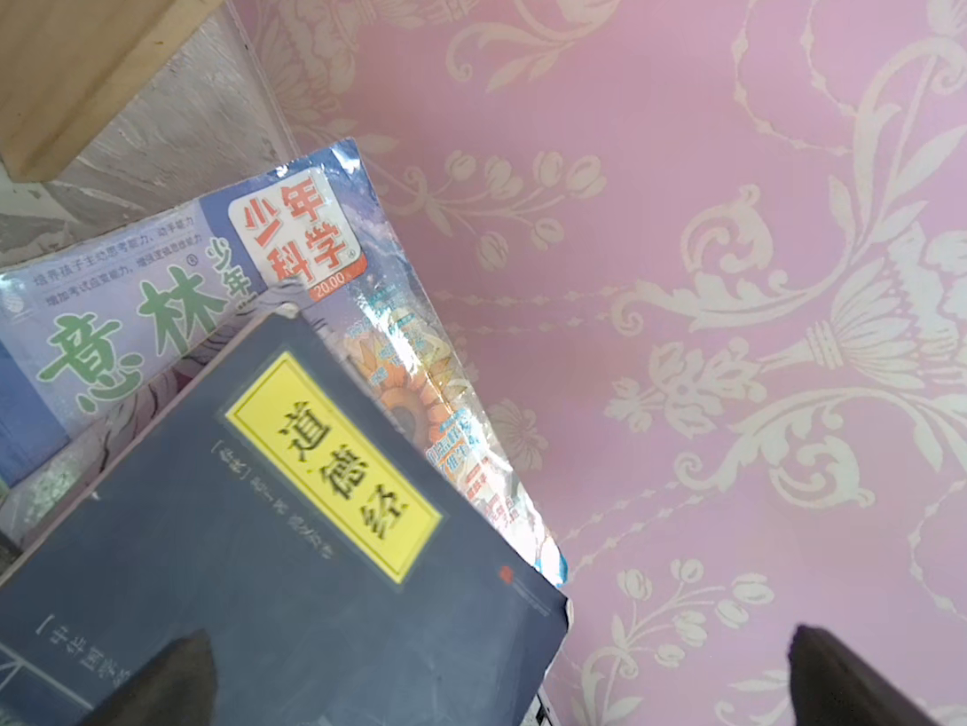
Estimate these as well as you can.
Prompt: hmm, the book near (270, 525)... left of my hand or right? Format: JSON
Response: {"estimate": "left"}

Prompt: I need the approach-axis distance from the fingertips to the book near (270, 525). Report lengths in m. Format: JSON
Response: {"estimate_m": 0.10}

